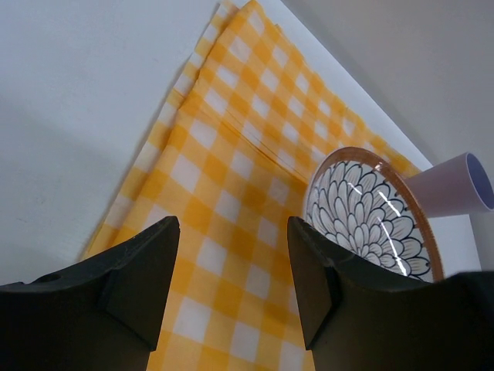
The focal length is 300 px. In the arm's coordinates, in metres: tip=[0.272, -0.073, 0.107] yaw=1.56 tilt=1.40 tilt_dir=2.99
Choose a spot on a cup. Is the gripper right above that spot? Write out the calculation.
Cup: at (455, 187)
Spot straight below the gripper: (155, 260)
Gap right in the image ≈ 0.363 m
Gap up in the image ≈ 0.128 m
Image right, in the arm's axes = (cos(yaw), sin(yaw)) = (cos(1.56), sin(1.56)) = (0.011, 1.000)
Image up, in the arm's axes = (-sin(yaw), cos(yaw)) = (-1.000, 0.011)
Move = gap right · image right + gap up · image up = 0.363 · (0.011, 1.000) + 0.128 · (-1.000, 0.011) = (-0.124, 0.364) m
Goal = tip + move = (0.272, -0.073) + (-0.124, 0.364) = (0.148, 0.291) m
Length of the move = √((-0.124)² + 0.364²) = 0.385 m
Lined up (within 0.02 m)? 0.385 ≥ 0.02, so no
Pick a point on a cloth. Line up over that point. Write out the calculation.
Cloth: at (256, 124)
Spot straight below the gripper: (155, 260)
Gap right in the image ≈ 0.093 m
Gap up in the image ≈ 0.164 m
Image right, in the arm's axes = (cos(yaw), sin(yaw)) = (cos(1.56), sin(1.56)) = (0.011, 1.000)
Image up, in the arm's axes = (-sin(yaw), cos(yaw)) = (-1.000, 0.011)
Move = gap right · image right + gap up · image up = 0.093 · (0.011, 1.000) + 0.164 · (-1.000, 0.011) = (-0.163, 0.095) m
Goal = tip + move = (0.272, -0.073) + (-0.163, 0.095) = (0.109, 0.022) m
Length of the move = √((-0.163)² + 0.095²) = 0.189 m
Already lined up (within 0.02 m)? 0.189 ≥ 0.02, so no
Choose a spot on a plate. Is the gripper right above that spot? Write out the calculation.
Plate: at (359, 204)
Spot straight below the gripper: (155, 260)
Gap right in the image ≈ 0.198 m
Gap up in the image ≈ 0.078 m
Image right, in the arm's axes = (cos(yaw), sin(yaw)) = (cos(1.56), sin(1.56)) = (0.011, 1.000)
Image up, in the arm's axes = (-sin(yaw), cos(yaw)) = (-1.000, 0.011)
Move = gap right · image right + gap up · image up = 0.198 · (0.011, 1.000) + 0.078 · (-1.000, 0.011) = (-0.076, 0.199) m
Goal = tip + move = (0.272, -0.073) + (-0.076, 0.199) = (0.196, 0.126) m
Length of the move = √((-0.076)² + 0.199²) = 0.213 m
Lined up (within 0.02 m)? 0.213 ≥ 0.02, so no
